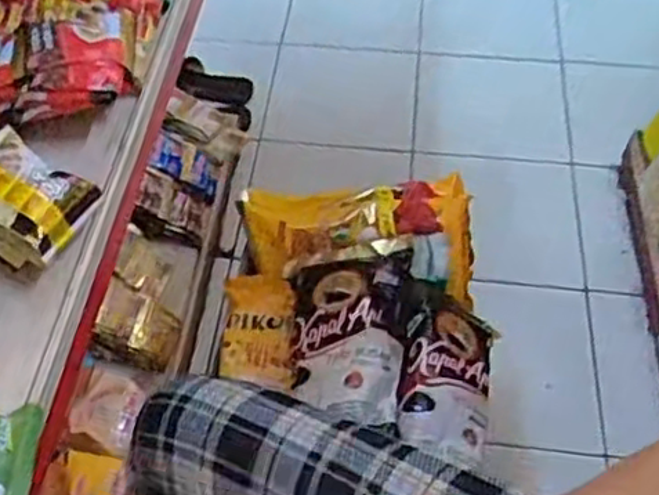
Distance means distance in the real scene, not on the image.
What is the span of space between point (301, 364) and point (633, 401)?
727 millimetres

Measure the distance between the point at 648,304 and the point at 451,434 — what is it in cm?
71.6

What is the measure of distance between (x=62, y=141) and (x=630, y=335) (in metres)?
0.932

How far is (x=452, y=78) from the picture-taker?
181.0 centimetres

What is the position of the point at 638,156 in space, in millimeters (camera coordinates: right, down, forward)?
(529, -155, 1447)

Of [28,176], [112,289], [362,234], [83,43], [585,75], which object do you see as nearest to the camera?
[28,176]

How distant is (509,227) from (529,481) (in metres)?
0.454

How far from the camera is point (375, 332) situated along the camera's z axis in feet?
2.613

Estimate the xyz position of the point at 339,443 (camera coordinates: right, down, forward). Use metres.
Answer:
(0.007, 0.136, 0.574)

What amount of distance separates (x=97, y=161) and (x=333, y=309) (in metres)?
0.306

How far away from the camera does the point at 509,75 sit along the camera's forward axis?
1.810 m

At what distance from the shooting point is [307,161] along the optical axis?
5.188ft

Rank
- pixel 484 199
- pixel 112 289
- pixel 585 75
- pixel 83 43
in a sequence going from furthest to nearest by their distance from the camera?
pixel 585 75 → pixel 484 199 → pixel 112 289 → pixel 83 43

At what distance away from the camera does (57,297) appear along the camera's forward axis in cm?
75.8

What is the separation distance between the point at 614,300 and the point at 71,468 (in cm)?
89.5

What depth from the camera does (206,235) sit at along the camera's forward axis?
1.355 metres

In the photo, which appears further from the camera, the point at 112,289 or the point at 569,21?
the point at 569,21

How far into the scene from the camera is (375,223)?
0.925 meters

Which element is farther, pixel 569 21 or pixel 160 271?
pixel 569 21

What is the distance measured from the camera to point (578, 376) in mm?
1298

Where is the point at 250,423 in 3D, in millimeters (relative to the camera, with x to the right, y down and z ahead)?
(-57, 127, 594)

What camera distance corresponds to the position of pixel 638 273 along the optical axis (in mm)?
1387

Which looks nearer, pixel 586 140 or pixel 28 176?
pixel 28 176
